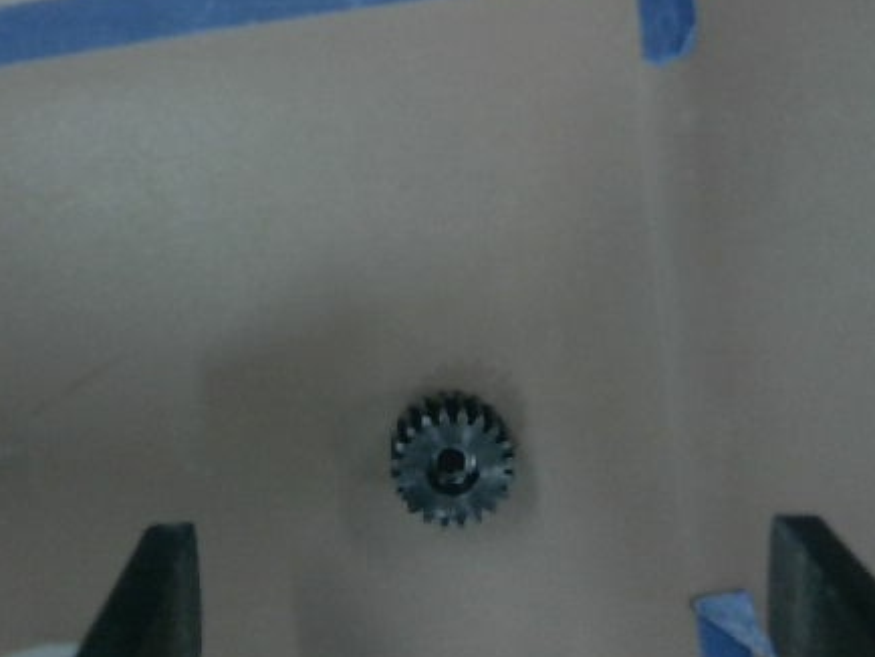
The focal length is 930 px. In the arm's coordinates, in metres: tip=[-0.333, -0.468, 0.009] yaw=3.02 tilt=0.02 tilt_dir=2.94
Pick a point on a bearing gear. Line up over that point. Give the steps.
Bearing gear: at (450, 444)
Going straight down, the gripper lands at: (473, 520)
Error right in the image ~ -0.004 m
Error up in the image ~ 0.015 m
Image right, in the arm's axes = (cos(yaw), sin(yaw)) = (cos(3.02), sin(3.02)) = (-0.993, 0.121)
Image up, in the arm's axes = (-sin(yaw), cos(yaw)) = (-0.121, -0.993)
Move = error right * image right + error up * image up = -0.004 * (-0.993, 0.121) + 0.015 * (-0.121, -0.993) = (0.002, -0.015) m
New position = tip + move = (-0.333, -0.468) + (0.002, -0.015) = (-0.331, -0.483) m
Distance to move = sqrt(0.002**2 + (-0.015)**2) = 0.015 m
Lined up before moving (within 0.02 m)? 0.015 < 0.02, so yes
